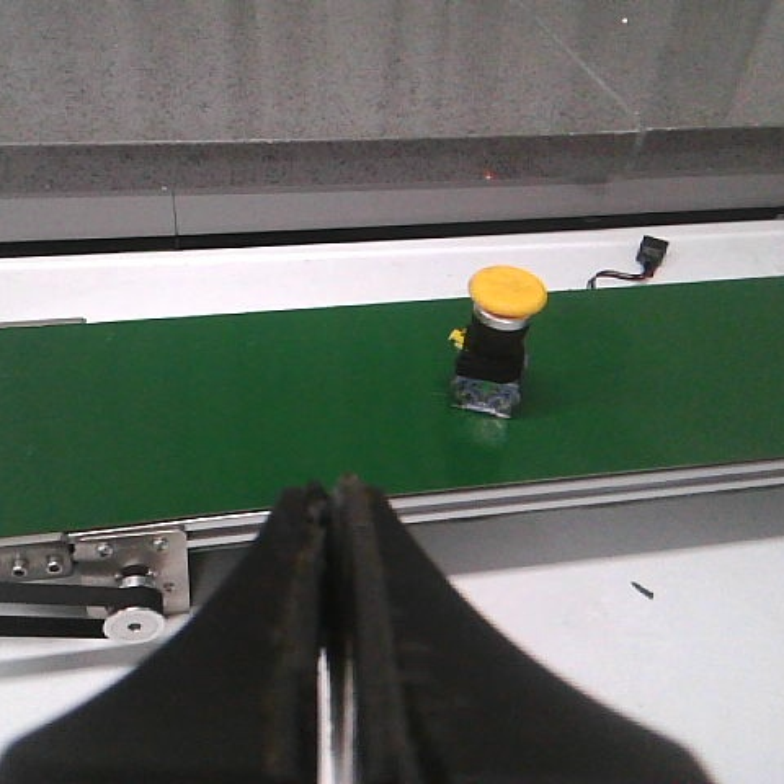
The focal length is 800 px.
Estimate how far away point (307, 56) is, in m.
0.720
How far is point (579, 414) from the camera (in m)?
0.429
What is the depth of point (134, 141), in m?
0.582
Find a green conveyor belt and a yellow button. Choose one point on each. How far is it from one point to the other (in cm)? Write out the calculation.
Green conveyor belt: at (85, 425), depth ≈ 40.8 cm
Yellow button: at (510, 293), depth ≈ 40.0 cm
Gap across the image ≈ 22.4 cm
Depth gap = 40.8 - 40.0 = 0.8 cm
Straight-line distance = √(gap across the image² + depth gap²) = √(22.4² + 0.8²) = 22.4 cm
